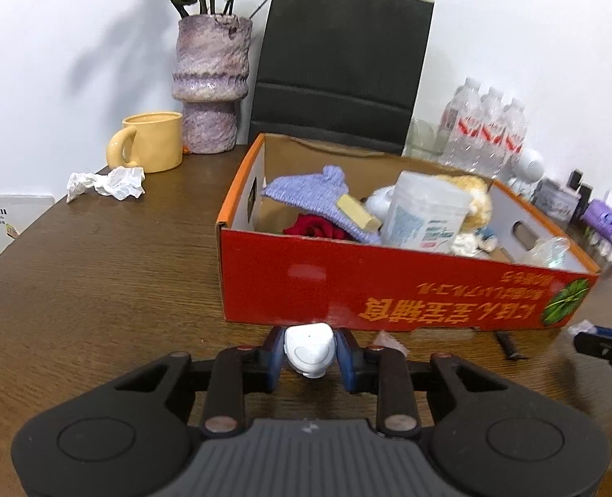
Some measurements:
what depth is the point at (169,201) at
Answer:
The depth is 33.0 cm.
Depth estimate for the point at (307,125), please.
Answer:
Around 46.5 cm.
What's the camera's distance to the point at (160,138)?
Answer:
Its depth is about 37.9 cm.
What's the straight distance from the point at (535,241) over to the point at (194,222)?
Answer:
Roughly 38.4 cm.
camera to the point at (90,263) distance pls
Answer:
About 22.0 cm.
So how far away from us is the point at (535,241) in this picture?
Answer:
Around 28.9 cm.
